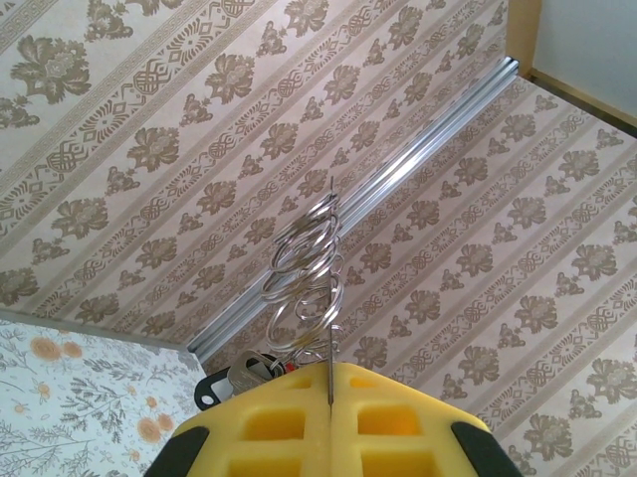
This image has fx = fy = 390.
<question>Let me know whether the point at x=99, y=349 is farther from the camera than 110 cm. Format: JSON</question>
<answer>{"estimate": false}</answer>
<question>Next: depth of the point at x=613, y=242 minus depth of the point at x=28, y=460. (in cm) Format: JSON</question>
<answer>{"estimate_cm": 27.4}</answer>
<question>For this image, determine the depth of the point at x=182, y=178. (in cm) Format: JSON</question>
<answer>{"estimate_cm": 56.6}</answer>
<question>Checking: how far is the point at x=64, y=205 from my camera right now (cm)? Format: JSON</question>
<answer>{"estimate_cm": 48.5}</answer>
<question>What depth would a depth sensor at the camera report for the point at x=295, y=71 (cm)? Format: JSON</question>
<answer>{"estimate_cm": 55.5}</answer>
<question>How far back from the lens is the point at x=35, y=283 (cm)? Format: JSON</question>
<answer>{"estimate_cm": 53.3}</answer>
<question>Estimate, in the real 3D scene, the distance from the point at x=28, y=460 to the point at x=35, y=283. (in cm) Format: JSON</question>
<answer>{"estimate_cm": 23.6}</answer>
